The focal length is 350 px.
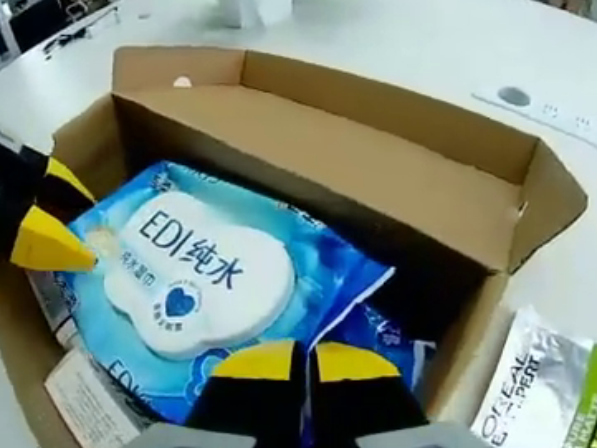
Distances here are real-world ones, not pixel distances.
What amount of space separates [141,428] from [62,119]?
51.0 cm

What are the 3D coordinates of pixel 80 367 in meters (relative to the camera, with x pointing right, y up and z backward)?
(-0.098, -0.067, -0.125)

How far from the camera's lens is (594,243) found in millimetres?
190

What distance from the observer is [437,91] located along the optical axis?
0.336 meters

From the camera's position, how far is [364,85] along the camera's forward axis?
0.880ft

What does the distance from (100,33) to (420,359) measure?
43.40 inches

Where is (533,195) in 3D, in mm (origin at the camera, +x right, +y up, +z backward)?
(122, 12, -151)

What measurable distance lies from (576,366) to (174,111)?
29.8 cm

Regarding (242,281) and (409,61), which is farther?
(409,61)

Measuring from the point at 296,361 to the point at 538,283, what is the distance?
0.175m

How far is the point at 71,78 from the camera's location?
56.9 cm

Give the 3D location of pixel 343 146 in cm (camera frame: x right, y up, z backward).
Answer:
(2.8, 4.9, -21.4)

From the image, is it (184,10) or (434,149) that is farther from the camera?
(184,10)

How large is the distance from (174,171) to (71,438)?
0.526ft

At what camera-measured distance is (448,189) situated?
175 mm

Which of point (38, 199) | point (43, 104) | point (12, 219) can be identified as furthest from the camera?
point (43, 104)

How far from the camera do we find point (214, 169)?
0.630 feet

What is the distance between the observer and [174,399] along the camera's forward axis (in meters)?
0.121

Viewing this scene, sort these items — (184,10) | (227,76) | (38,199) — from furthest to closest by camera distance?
(184,10), (227,76), (38,199)

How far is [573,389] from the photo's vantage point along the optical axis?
0.446 feet

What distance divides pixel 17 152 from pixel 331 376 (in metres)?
0.212

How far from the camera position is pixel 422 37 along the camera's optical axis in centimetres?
43.8

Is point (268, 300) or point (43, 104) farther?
point (43, 104)
